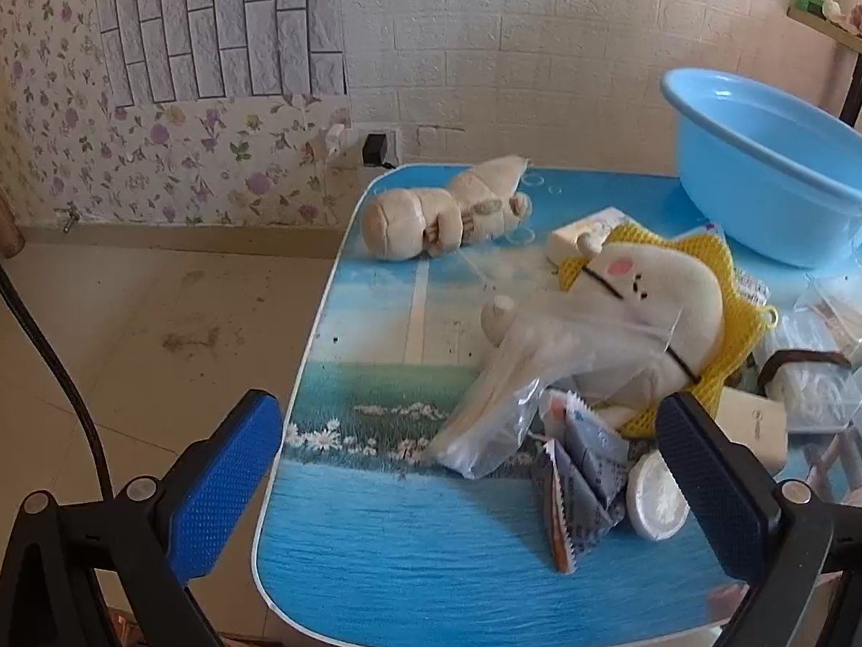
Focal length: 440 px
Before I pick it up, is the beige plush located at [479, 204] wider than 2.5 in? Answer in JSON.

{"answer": false}

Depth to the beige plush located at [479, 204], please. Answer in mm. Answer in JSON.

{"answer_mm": 270}

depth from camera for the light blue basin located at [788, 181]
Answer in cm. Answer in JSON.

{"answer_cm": 22.9}

